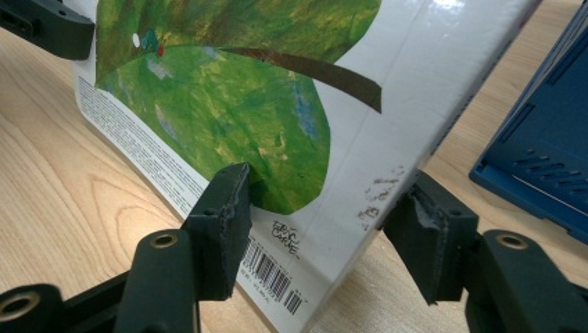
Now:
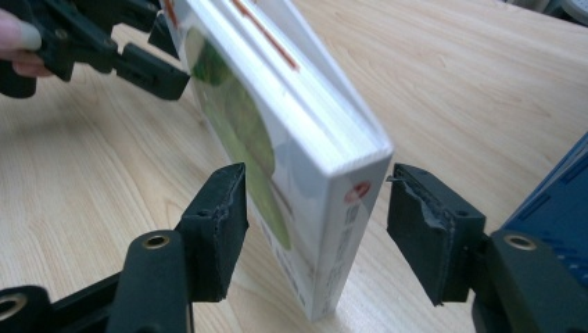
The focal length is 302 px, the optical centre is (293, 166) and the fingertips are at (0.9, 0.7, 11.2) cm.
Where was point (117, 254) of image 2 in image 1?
[26, 250]
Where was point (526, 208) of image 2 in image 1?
[507, 127]
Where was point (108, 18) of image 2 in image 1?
out of view
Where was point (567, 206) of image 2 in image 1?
[554, 112]
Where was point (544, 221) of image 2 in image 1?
[527, 137]
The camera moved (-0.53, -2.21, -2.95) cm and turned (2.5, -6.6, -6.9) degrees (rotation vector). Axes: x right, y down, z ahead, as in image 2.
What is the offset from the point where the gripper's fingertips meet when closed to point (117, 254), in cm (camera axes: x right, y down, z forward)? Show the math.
Same point in image 1: (26, 250)
Lens distortion: small
With the camera's turn undone = (26, 250) rotated by (-2.5, 6.6, 6.9) degrees = (72, 228)
Parallax in x = 72 − 117 = -45 px
Pixels from centre = 72 − 293 = -221 px
Depth = (focal length × move right − pixels from centre × move ahead) / parallax = (302 × (-0.53) − (-221) × (-2.95)) / (-45) = (-160.06 − 651.95) / (-45) = -812.01 / (-45) = 18.0 cm
Right of the camera = (x − centre x) × depth / focal length = (117 − 293) × 18.0 / 302 = -10.5 cm
Down from the camera = (y − centre y) × depth / focal length = (254 − 166) × 18.0 / 302 = 5.2 cm
From the fingertips = (right, down, depth) − fingertips = (-10.5, 5.2, 18.0) − (0.9, 0.7, 11.2) = (-11.4, 4.5, 6.8) cm
Would closing now pinch that exact spot? no
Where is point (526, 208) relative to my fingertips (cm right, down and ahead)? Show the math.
Same point in image 1: (507, 127)
Lens distortion: small
With the camera's turn undone = (507, 127) rotated by (-2.5, 6.6, 6.9) degrees = (566, 168)
Parallax in x = 566 − 526 = 40 px
Pixels from centre = 566 − 293 = 273 px
Depth = (focal length × move right − pixels from centre × move ahead) / parallax = (302 × (-0.53) − 273 × (-2.95)) / 40 = (-160.06 − (-805.35)) / 40 = 645.29 / 40 = 16.1 cm
Right of the camera ≈ 12.6 cm
Down from the camera ≈ 2.3 cm
From the fingertips = (right, down, depth) − fingertips = (12.6, 2.3, 16.1) − (0.9, 0.7, 11.2) = (11.7, 1.6, 4.9) cm
Would closing now pinch that exact spot? no
